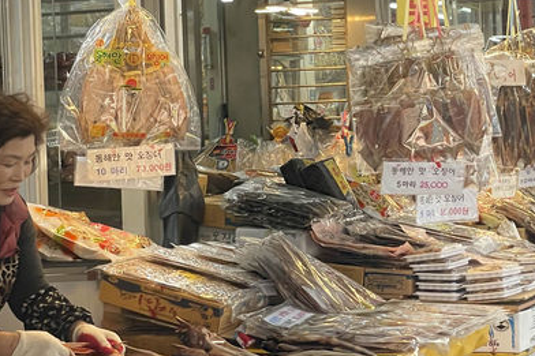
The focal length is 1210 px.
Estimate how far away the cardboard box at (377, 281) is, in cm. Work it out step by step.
Edges: (329, 264), (411, 271)
Actual size: about 36.8 cm
Size in the image = sqrt((411 - 329)^2 + (271 - 264)^2) = 82 px
Depth = focal length * actual size / size in the image = 1210 * 36.8 / 82 = 543.0 cm
